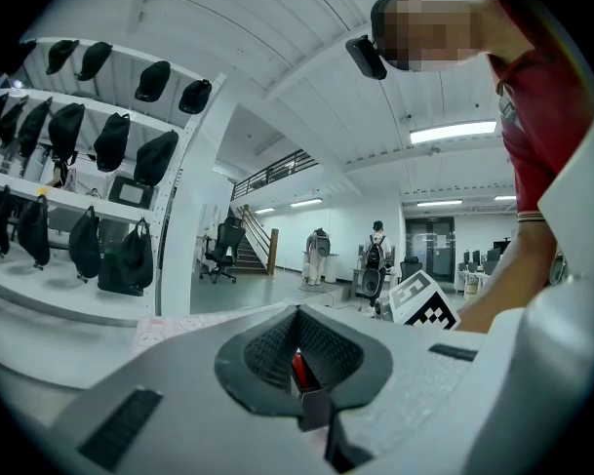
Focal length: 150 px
Prompt: Checking: how far is the spot at pixel (281, 151) from my camera right now?
Response: 458cm

Prompt: Depth of the spot at pixel (328, 266) from the viewer?
Response: 377cm

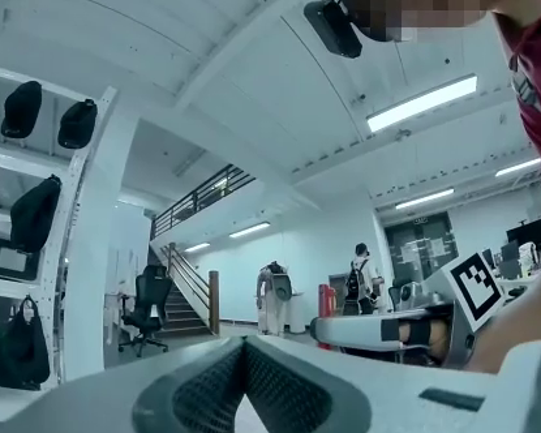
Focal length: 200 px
Prompt: Checking: how far is the spot at pixel (411, 137) from my camera right now?
Response: 256cm

Prompt: Depth of the spot at pixel (108, 312) from the viewer?
Response: 215cm

